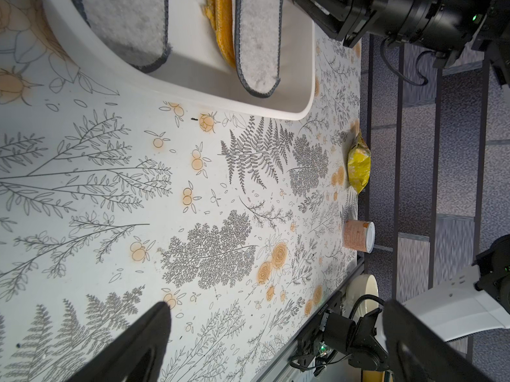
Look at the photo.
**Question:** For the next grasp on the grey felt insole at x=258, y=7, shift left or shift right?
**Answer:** Left for the grey felt insole at x=258, y=7.

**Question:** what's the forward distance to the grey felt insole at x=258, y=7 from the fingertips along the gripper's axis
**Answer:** Roughly 221 mm.

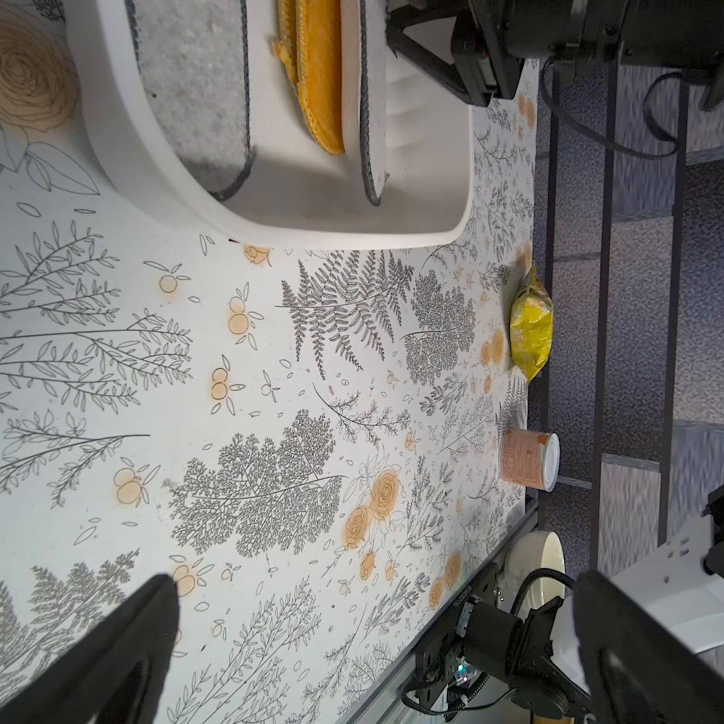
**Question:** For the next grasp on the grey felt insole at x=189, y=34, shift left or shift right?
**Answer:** Left for the grey felt insole at x=189, y=34.

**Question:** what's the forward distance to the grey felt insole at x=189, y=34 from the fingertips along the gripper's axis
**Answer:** Roughly 174 mm.

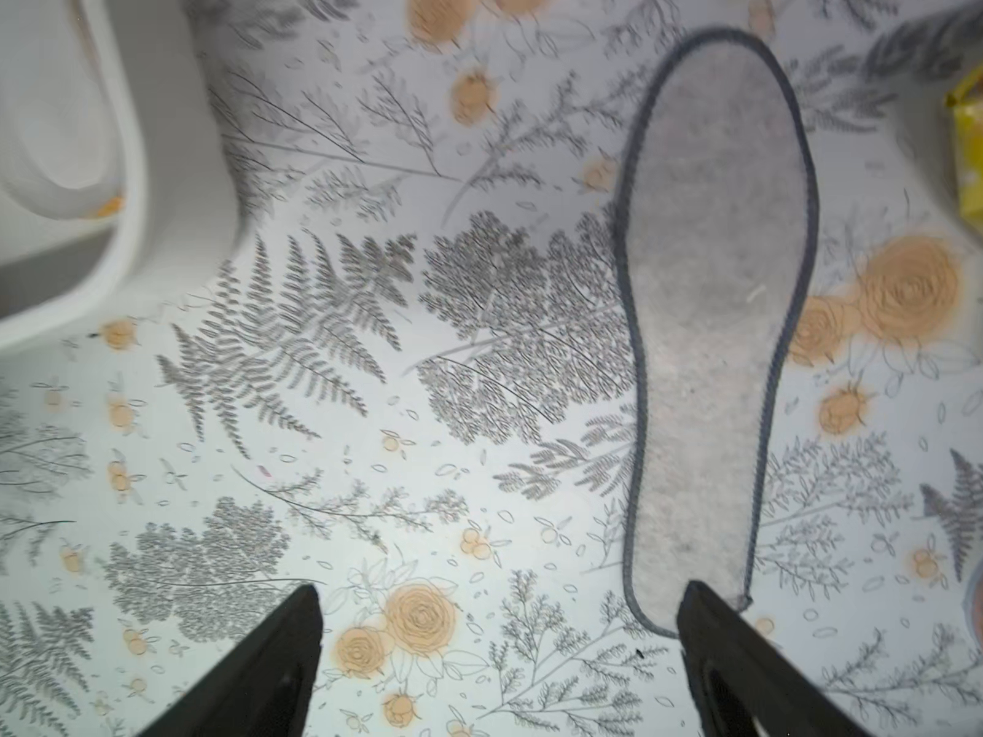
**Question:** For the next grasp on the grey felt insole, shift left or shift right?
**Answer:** Right for the grey felt insole.

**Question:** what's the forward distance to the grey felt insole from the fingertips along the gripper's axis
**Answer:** Roughly 137 mm.

